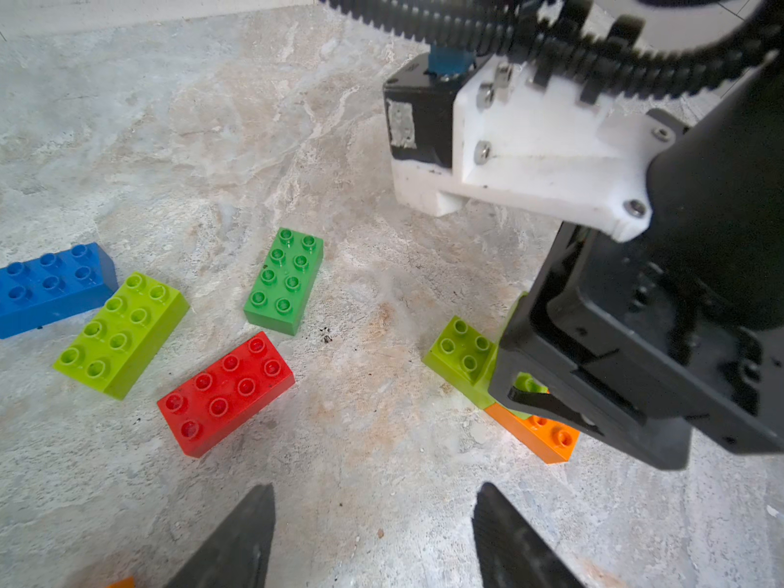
Relative to the jaws, the side-to-side position of the orange brick located at (546, 435) is 95 mm to the right.
